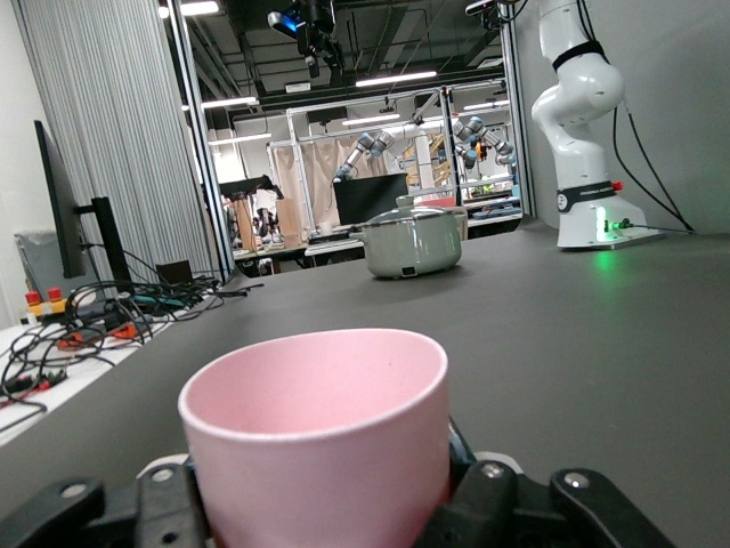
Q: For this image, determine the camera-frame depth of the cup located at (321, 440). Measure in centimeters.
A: 8.7 cm.
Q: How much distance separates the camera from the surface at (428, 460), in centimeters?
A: Depth: 10.0 cm.
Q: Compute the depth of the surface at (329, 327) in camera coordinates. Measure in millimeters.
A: Around 724 mm.
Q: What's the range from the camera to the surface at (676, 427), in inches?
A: About 11.6 in.
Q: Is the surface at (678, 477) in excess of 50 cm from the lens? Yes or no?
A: No
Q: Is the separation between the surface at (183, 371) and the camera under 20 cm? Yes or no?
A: No
